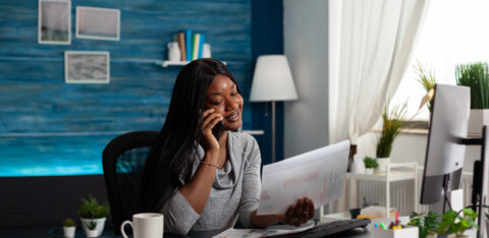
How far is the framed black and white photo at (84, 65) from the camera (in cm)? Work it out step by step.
Opposite edges: (64, 67), (109, 67)
True size ≈ 35.1 cm
Size in pixels = 109 - 64 = 45 px
Focal length ≈ 560 px
Depth = focal length · true size / size in pixels = 560 · 35.1 / 45 = 436.8 cm
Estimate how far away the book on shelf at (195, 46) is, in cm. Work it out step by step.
Opposite edges: (197, 33), (195, 59)
True size ≈ 21.0 cm
Size in pixels = √((197 - 195)² + (59 - 33)²) = 26 px
Depth = focal length · true size / size in pixels = 560 · 21.0 / 26 = 452.3 cm
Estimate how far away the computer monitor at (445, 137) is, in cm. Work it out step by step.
Opposite edges: (452, 84), (437, 202)
True size ≈ 31.8 cm
Size in pixels = √((452 - 437)² + (202 - 84)²) = 119 px
Depth = focal length · true size / size in pixels = 560 · 31.8 / 119 = 149.6 cm
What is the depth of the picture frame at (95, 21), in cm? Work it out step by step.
Opposite edges: (75, 23), (120, 23)
True size ≈ 34.6 cm
Size in pixels = 120 - 75 = 45 px
Depth = focal length · true size / size in pixels = 560 · 34.6 / 45 = 430.6 cm
